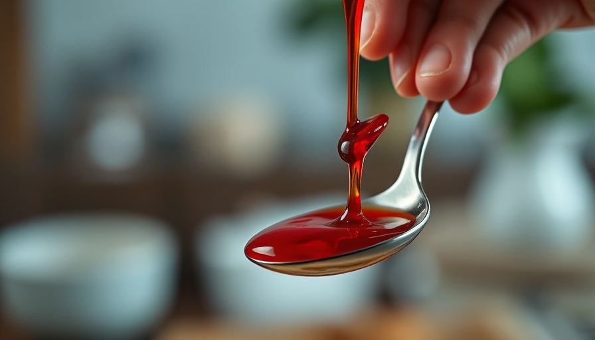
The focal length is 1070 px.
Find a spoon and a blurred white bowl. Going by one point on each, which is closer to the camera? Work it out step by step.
Spoon: at (384, 200), depth ≈ 33.3 cm
Blurred white bowl: at (273, 287), depth ≈ 63.8 cm
Compare the depths: 33.3 < 63.8
Closer to the camera: spoon
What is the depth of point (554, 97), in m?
0.673
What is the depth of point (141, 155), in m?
0.870
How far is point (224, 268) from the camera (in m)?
0.639
